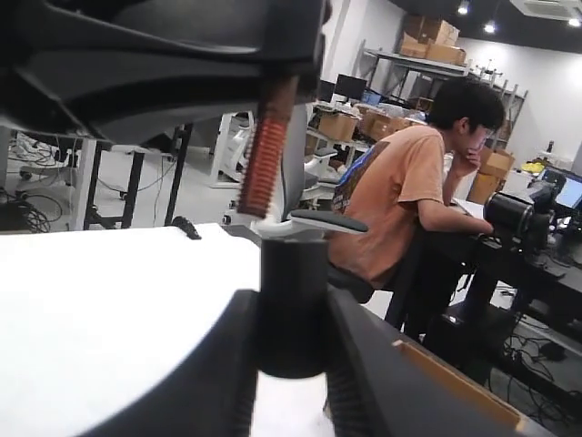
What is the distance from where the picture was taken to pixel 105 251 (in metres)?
0.670

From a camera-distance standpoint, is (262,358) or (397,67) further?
(397,67)

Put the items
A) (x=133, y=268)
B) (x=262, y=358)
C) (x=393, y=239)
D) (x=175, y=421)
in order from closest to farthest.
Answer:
(x=175, y=421), (x=262, y=358), (x=133, y=268), (x=393, y=239)

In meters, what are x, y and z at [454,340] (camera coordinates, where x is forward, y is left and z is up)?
(1.666, -0.608, -0.527)

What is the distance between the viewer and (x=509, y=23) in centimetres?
556.7

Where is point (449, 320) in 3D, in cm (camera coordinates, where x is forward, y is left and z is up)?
(167.7, -59.5, -45.6)

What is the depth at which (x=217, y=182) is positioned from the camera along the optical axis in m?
4.004

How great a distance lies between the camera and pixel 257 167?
0.121m

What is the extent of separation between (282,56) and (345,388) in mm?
80

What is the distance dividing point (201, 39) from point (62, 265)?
1.887 ft

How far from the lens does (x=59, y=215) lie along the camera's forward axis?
2.461 meters

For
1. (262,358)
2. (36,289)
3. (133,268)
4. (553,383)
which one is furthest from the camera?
(553,383)

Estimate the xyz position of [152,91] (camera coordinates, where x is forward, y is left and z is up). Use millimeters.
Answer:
(128, 40, 31)

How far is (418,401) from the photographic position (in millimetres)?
68

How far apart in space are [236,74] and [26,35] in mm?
50

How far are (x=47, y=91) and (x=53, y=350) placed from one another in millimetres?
412

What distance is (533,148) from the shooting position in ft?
18.715

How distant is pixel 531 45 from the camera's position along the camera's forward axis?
551.6 centimetres

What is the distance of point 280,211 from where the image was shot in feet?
5.326

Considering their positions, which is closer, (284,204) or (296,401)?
(296,401)

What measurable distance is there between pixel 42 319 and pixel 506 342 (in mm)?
2093

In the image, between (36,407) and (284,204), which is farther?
(284,204)

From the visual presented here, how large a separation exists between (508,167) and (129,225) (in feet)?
14.454
